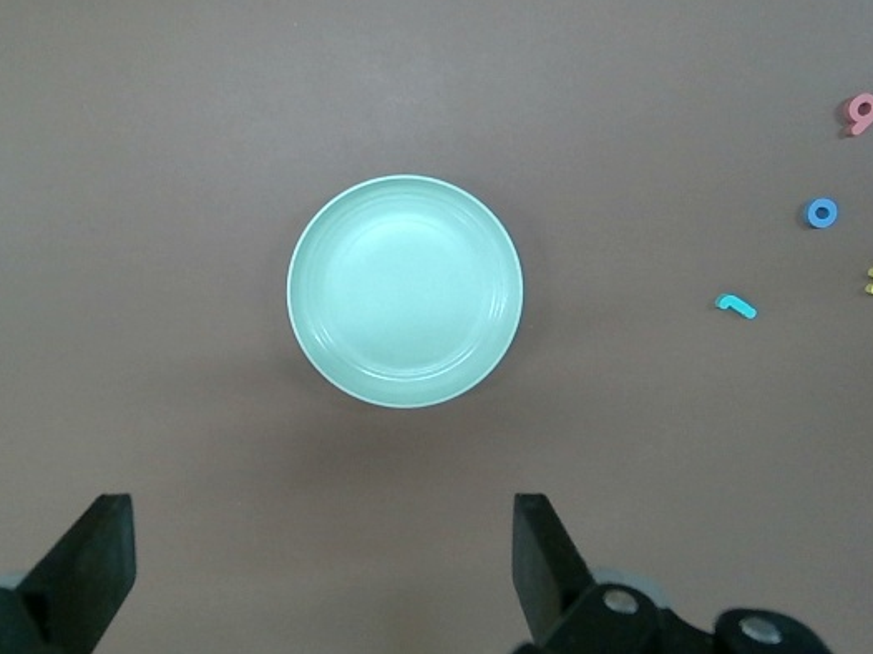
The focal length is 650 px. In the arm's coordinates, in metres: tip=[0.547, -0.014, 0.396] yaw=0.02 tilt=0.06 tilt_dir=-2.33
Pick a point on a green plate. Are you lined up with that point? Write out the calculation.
Green plate: pixel (405, 274)
Going straight down, the gripper lands at: (372, 276)
Offset right in the image ≈ 0.028 m
Offset up in the image ≈ 0.001 m
Image right, in the arm's axes = (cos(yaw), sin(yaw)) = (cos(0.02), sin(0.02)) = (1.000, 0.020)
Image up, in the arm's axes = (-sin(yaw), cos(yaw)) = (-0.020, 1.000)
Move = offset right * image right + offset up * image up = 0.028 * (1.000, 0.020) + 0.001 * (-0.020, 1.000) = (0.028, 0.002) m
Goal = tip + move = (0.547, -0.014) + (0.028, 0.002) = (0.575, -0.012) m
Distance to move = sqrt(0.028^2 + 0.002^2) = 0.028 m
Lined up (within 0.02 m)? 0.028 >= 0.02, so no
